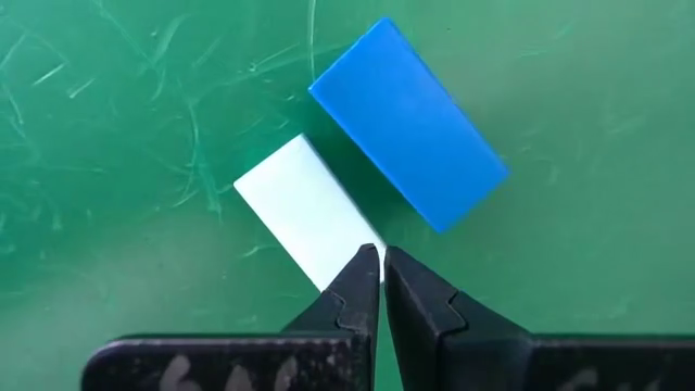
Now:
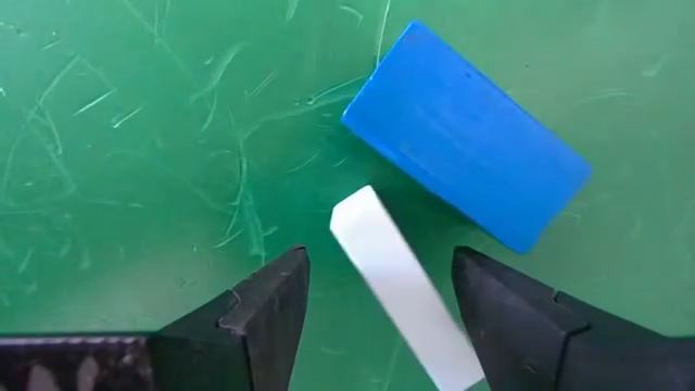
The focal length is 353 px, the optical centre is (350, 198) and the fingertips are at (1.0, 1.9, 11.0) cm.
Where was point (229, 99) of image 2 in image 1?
[177, 68]
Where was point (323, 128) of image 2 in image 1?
[265, 93]
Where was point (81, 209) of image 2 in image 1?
[48, 175]
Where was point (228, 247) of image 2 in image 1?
[187, 205]
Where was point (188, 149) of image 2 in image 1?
[142, 116]
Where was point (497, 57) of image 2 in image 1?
[421, 23]
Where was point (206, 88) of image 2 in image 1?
[155, 58]
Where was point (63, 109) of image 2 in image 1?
[19, 81]
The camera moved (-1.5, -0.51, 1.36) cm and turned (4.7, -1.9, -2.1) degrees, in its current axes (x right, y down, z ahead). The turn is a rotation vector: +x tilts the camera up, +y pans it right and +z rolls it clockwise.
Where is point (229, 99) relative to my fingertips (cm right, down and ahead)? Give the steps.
Same point in image 1: (177, 68)
Lens distortion: small
Corrected for the turn = (177, 68) rotated by (-4.7, 1.9, 2.1) degrees = (200, 96)
Shift in x = 200 - 229 = -29 px
Pixels from centre = 200 - 350 = -150 px
Depth = (focal length · move right - pixels from centre · move ahead) / shift = (353 · (-1.5) - (-150) · 1.36) / (-29) = (-529.5 - (-204)) / (-29) = -325.5 / (-29) = 11.2 cm
Right of the camera = (x - centre x) · depth / focal length = (229 - 350) · 11.2 / 353 = -3.8 cm
Down from the camera = (y - centre y) · depth / focal length = (99 - 198) · 11.2 / 353 = -3.1 cm
Offset = (right, down, depth) - fingertips = (-3.8, -3.1, 11.2) - (1.0, 1.9, 11.0) = (-4.8, -5.0, 0.2) cm
Would closing now pinch that exact spot? no
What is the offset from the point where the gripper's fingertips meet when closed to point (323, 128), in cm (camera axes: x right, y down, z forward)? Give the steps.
Same point in image 1: (265, 93)
Lens distortion: small
Corrected for the turn = (265, 93) rotated by (-4.7, 1.9, 2.1) degrees = (282, 122)
Shift in x = 282 - 323 = -41 px
Pixels from centre = 282 - 350 = -68 px
Depth = (focal length · move right - pixels from centre · move ahead) / shift = (353 · (-1.5) - (-68) · 1.36) / (-41) = (-529.5 - (-92.48)) / (-41) = -437.02 / (-41) = 10.7 cm
Right of the camera = (x - centre x) · depth / focal length = (323 - 350) · 10.7 / 353 = -0.8 cm
Down from the camera = (y - centre y) · depth / focal length = (128 - 198) · 10.7 / 353 = -2.1 cm
Offset = (right, down, depth) - fingertips = (-0.8, -2.1, 10.7) - (1.0, 1.9, 11.0) = (-1.8, -4.0, -0.3) cm
Would closing now pinch that exact spot? no
